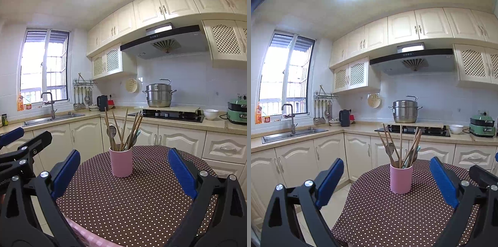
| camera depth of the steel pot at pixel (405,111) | 117.8 centimetres |
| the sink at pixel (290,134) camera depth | 111.8 centimetres |
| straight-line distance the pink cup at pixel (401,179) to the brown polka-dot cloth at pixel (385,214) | 13.5 centimetres |
